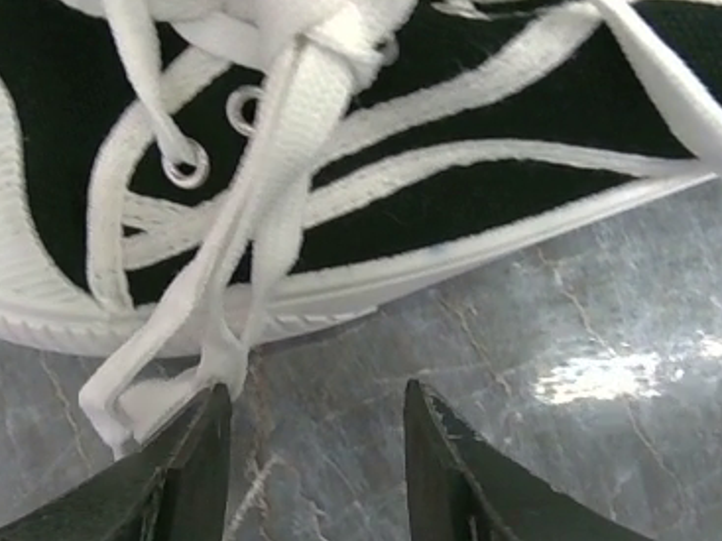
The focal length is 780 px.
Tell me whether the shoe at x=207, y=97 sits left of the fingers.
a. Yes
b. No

a.

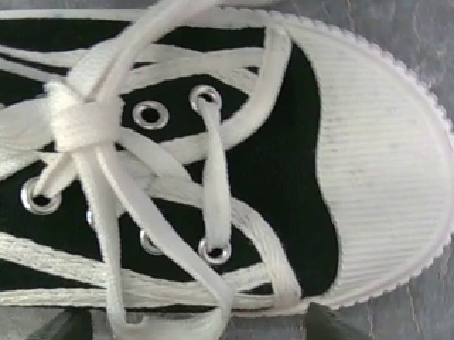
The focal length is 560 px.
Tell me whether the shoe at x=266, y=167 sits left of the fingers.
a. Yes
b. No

b.

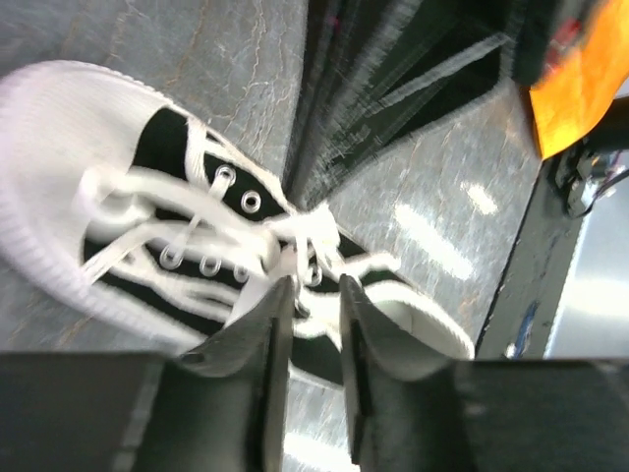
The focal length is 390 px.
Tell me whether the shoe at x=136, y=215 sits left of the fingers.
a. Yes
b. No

a.

